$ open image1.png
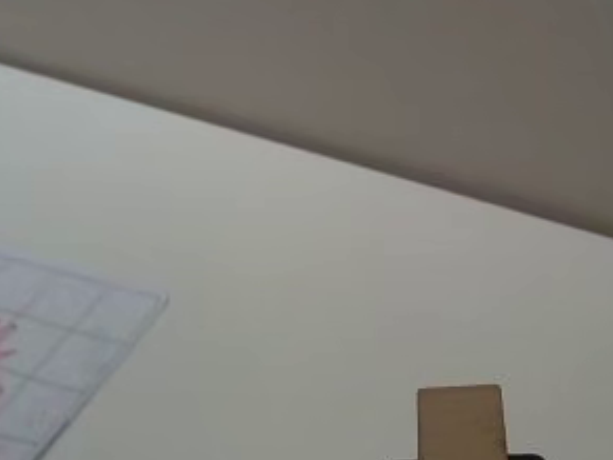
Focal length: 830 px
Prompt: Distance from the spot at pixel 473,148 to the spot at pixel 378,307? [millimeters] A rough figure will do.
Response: 112

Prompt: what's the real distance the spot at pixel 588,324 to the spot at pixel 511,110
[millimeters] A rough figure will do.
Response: 116

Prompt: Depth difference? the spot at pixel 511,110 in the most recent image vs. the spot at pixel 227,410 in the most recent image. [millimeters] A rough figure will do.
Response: 73

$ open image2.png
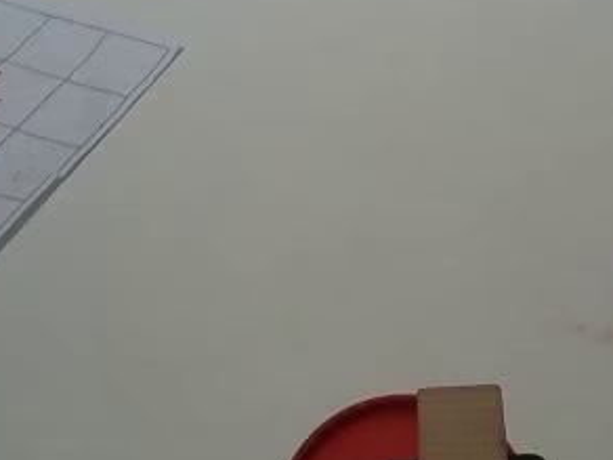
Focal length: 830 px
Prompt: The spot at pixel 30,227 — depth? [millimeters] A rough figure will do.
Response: 275

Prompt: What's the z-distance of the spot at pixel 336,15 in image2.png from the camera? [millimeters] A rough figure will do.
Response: 330

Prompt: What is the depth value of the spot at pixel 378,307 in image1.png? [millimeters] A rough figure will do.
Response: 368

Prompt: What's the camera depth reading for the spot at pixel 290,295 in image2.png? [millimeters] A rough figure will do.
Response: 254

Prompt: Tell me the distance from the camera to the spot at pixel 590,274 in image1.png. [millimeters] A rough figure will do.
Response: 377

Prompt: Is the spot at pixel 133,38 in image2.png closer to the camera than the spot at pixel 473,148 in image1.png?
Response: Yes

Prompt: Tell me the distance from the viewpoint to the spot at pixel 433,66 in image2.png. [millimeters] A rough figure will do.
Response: 312

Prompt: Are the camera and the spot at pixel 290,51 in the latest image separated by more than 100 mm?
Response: Yes

